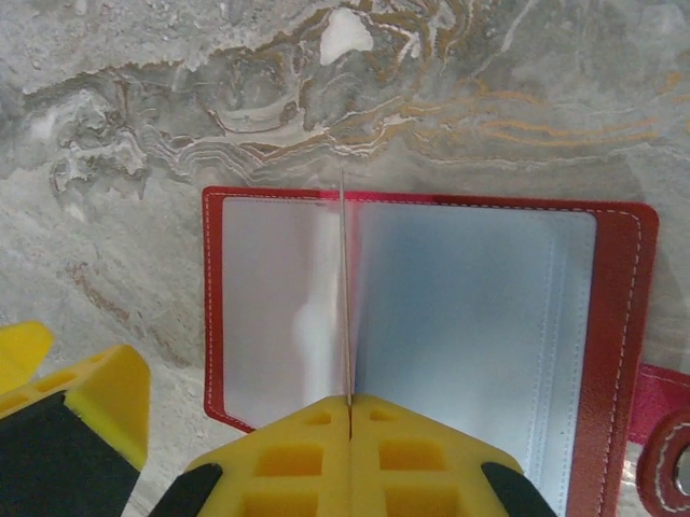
At what distance from the camera does the red card holder near column 474, row 323 appear? Roughly is fine.
~128 mm
Compute the depth of pixel column 571, row 310 in camera coordinates. Roughly is fine.
~113 mm
Tell me which of pixel column 243, row 266 and pixel column 133, row 462 sits nearer to the lens.
pixel column 133, row 462
how far away is pixel column 49, row 92 from the camera in this shot
Roughly is fine.
~258 mm
What distance separates pixel column 289, row 29 from the camera? Roughly is fine.
~158 mm
I need the depth offset of pixel column 195, row 263 relative to pixel column 665, row 340, please. Roughly is fine.
~94 mm
how far apart pixel column 133, row 462 and pixel column 49, row 92
Roughly is fine.
~243 mm
